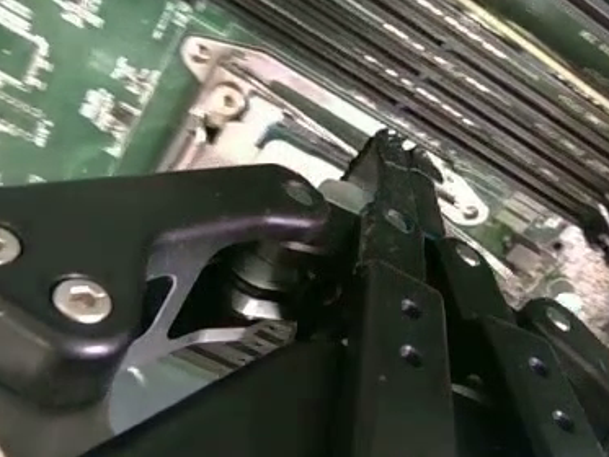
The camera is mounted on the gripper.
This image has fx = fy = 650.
Quick one: depth of the point at <44, 146>? Roughly is fine. Don't use digits. -> twenty centimetres
Let me know the depth of the point at <111, 217>. Roughly is fine. Don't use digits. -> eight centimetres
How far back from the lens is the point at <520, 0>? Roughly is fine. Don't use digits. -> sixteen centimetres
Please report the distance between the lens and the point at <502, 123>. Roughly is fine. Don't use digits. -> eighteen centimetres
The point at <44, 146> from the point at <244, 49>, distance? Roughly is fine. Don't use digits. -> seven centimetres
Taking 10 centimetres as the threshold, is the point at <244, 49> beyond it from the camera? Yes or no? -> yes
